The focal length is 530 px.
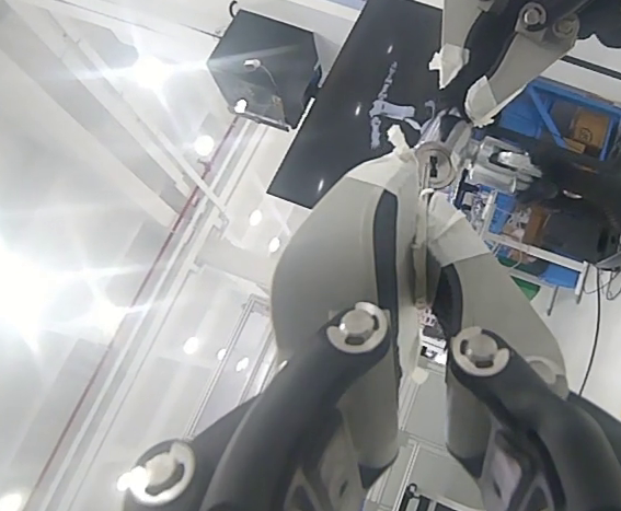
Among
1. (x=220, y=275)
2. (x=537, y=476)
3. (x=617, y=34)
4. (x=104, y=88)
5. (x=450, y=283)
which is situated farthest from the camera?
(x=220, y=275)

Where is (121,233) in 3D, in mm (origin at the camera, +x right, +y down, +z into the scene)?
(-1999, -247, 6096)

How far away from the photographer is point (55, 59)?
5.29m

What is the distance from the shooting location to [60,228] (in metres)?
5.58

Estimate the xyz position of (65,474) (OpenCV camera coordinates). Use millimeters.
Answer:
(-2382, 2144, 5788)

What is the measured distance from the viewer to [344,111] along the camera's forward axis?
9.339 feet

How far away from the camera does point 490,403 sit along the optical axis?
7.9cm

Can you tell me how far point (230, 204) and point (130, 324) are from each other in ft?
5.33

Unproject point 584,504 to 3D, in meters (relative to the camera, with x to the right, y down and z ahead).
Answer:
(0.034, 0.032, 0.062)

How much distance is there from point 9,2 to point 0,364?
128.67 inches

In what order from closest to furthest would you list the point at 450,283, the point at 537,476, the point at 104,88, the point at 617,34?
the point at 537,476, the point at 450,283, the point at 617,34, the point at 104,88

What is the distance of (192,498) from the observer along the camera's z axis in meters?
0.08

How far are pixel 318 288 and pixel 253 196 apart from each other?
5929 millimetres

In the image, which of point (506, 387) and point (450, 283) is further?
point (450, 283)

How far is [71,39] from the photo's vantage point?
528.3 cm

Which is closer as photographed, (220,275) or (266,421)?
(266,421)

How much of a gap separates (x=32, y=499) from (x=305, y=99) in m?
4.80

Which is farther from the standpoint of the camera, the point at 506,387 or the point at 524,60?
the point at 524,60

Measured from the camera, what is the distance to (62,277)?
5.71 meters

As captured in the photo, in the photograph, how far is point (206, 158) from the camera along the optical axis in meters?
5.96

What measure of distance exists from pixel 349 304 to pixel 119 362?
6.19 m

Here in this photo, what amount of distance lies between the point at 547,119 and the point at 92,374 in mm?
5280

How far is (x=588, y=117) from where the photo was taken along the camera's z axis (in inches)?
121.44
